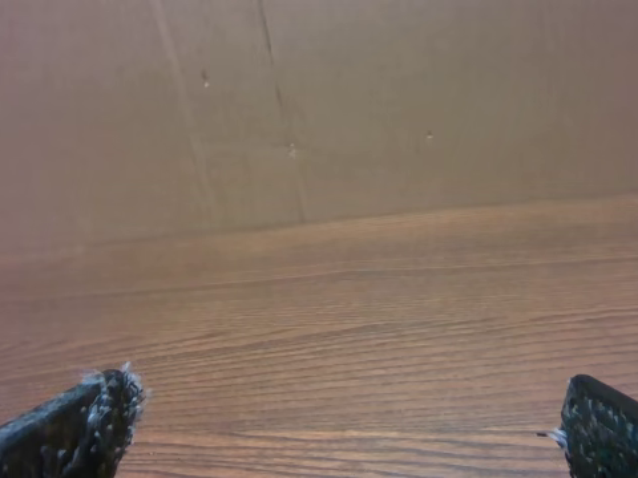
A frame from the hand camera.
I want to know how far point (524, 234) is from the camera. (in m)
0.508 m

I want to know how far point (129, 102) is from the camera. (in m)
0.638 m

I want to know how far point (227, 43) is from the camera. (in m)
0.576 m

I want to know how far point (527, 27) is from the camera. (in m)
0.500 m

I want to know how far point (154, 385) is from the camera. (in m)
0.398 m

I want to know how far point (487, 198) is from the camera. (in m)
0.600 m

